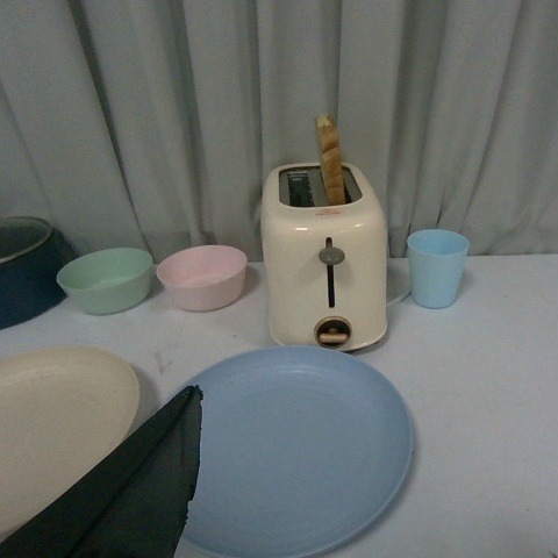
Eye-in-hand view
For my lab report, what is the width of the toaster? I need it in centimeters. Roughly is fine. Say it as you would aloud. twelve centimetres
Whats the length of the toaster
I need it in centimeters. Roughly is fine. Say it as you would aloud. eighteen centimetres
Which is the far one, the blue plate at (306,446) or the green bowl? the green bowl
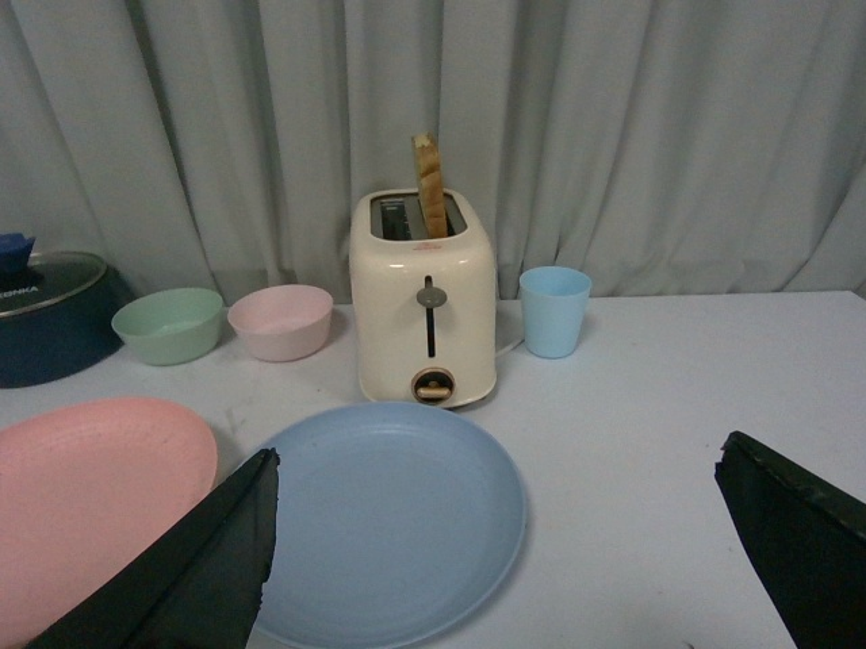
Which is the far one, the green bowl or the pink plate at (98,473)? the green bowl
